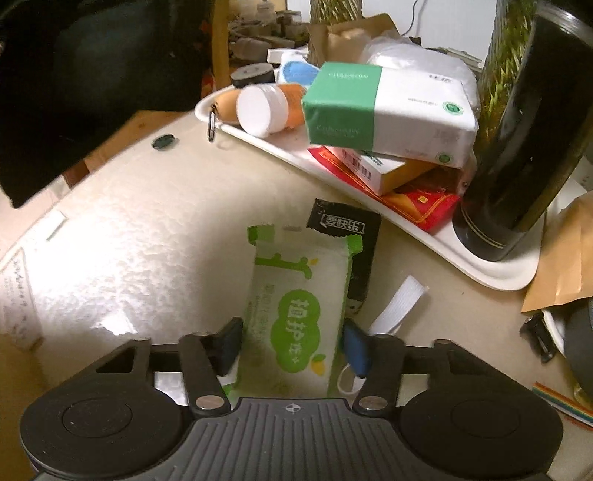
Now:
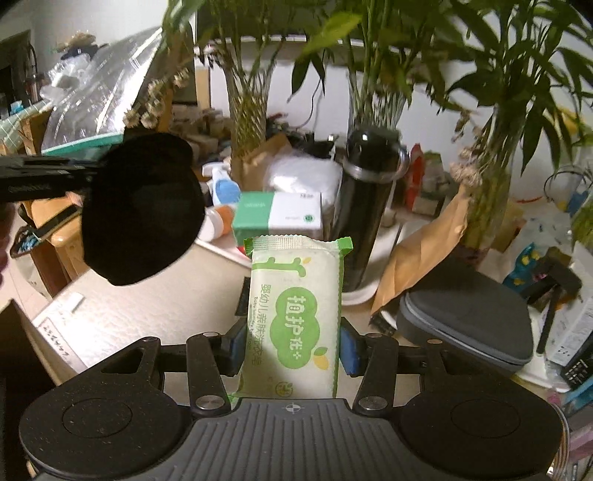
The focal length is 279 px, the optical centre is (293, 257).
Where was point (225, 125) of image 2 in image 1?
[304, 29]
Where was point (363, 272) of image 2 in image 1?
[524, 235]
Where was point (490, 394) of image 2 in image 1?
on the gripper
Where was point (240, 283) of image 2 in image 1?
[307, 210]
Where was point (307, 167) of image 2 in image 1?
[428, 56]
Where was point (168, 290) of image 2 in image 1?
[179, 212]
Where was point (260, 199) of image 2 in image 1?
[358, 70]
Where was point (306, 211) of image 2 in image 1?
[445, 98]
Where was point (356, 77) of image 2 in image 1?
out of view
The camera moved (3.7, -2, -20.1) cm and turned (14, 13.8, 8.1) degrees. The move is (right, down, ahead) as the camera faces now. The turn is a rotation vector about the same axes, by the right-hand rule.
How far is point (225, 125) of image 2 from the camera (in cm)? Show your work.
Match in image 1: (304, 29)
Lens distortion: too large to triangulate
Depth by eye: about 106.5 cm
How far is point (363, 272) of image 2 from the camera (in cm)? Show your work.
Match in image 1: (524, 235)
Lens distortion: too large to triangulate
Depth by eye: about 41.1 cm
